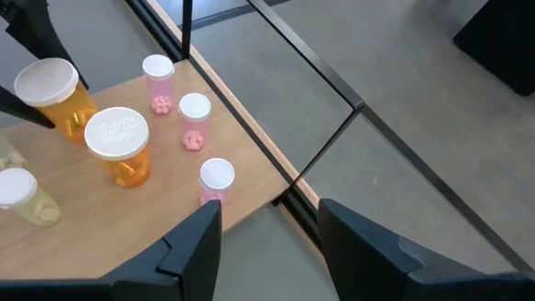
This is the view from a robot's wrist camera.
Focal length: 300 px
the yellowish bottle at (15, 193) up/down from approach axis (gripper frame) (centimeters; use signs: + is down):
2.9
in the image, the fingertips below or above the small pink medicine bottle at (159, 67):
below
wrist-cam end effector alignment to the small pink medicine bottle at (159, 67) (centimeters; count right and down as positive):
[-8.7, -4.4]
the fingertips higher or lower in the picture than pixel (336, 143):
lower
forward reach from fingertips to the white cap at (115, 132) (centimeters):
12.2
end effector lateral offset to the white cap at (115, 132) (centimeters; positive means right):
-10.7
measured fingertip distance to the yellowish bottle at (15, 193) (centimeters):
18.2
